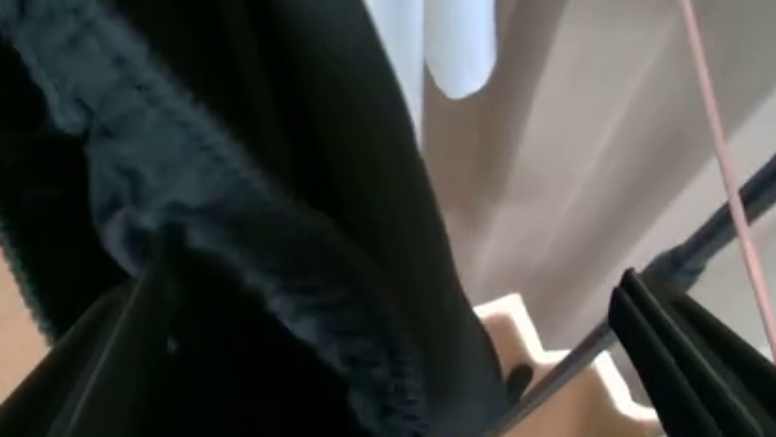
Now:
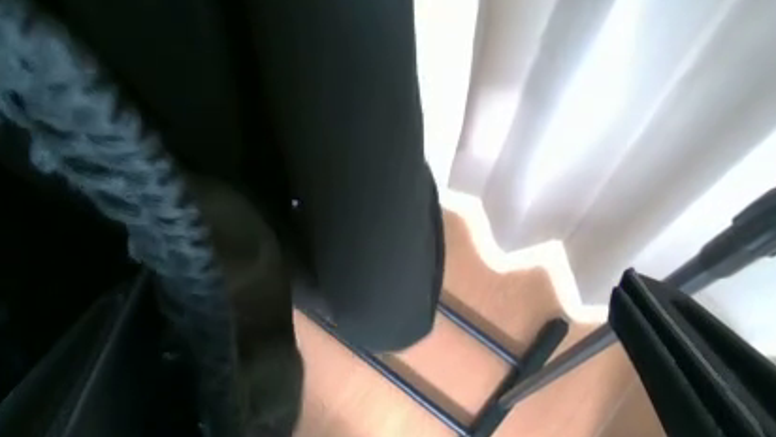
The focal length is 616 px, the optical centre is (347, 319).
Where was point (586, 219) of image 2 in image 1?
[539, 272]
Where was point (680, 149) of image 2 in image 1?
[610, 210]
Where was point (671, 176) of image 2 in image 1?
[605, 232]
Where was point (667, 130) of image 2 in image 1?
[597, 194]
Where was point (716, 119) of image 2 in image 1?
[634, 185]
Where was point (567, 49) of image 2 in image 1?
[503, 133]
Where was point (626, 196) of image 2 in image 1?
[570, 251]
